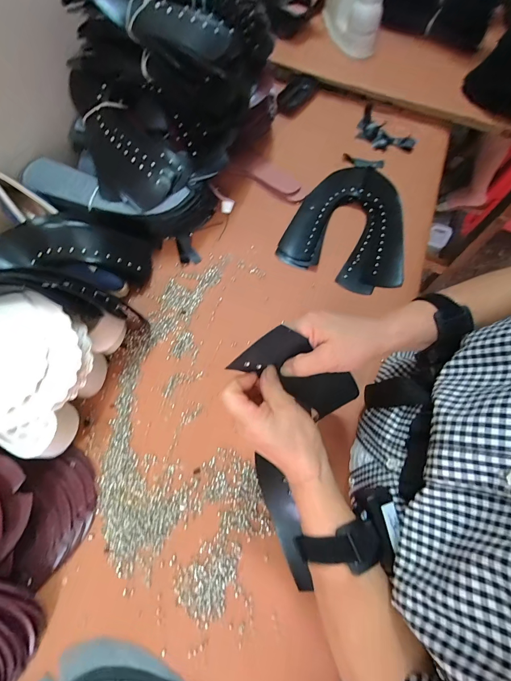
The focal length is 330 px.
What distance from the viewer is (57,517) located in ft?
1.400

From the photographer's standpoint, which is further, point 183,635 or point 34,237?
point 34,237

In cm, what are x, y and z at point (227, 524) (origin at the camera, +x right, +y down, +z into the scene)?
(-3.8, 24.8, 44.2)

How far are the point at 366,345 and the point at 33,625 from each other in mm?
495

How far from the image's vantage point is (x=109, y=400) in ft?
1.651

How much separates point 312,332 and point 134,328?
349 millimetres

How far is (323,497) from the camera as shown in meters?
0.289

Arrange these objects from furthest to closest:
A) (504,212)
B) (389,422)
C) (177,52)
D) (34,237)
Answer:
1. (504,212)
2. (34,237)
3. (177,52)
4. (389,422)

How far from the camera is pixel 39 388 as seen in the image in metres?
0.384

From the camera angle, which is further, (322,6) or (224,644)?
(322,6)

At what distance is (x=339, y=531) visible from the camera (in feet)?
0.924

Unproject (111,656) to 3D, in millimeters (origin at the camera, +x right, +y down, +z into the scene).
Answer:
(-172, 376, 387)

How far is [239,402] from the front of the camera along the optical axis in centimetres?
30.2

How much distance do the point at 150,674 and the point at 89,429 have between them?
1.002 ft

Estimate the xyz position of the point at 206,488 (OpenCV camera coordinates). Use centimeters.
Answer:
(-6.9, 20.7, 46.0)

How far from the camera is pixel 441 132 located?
718 mm

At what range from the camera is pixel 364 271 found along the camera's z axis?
23.38 inches

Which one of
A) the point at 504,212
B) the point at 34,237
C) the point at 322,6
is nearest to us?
the point at 34,237

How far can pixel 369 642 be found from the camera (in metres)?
0.248

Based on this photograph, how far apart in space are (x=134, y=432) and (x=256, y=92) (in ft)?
2.009

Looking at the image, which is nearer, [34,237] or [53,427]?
[53,427]

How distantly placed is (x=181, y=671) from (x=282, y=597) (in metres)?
0.142

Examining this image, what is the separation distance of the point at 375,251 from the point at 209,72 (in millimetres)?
388
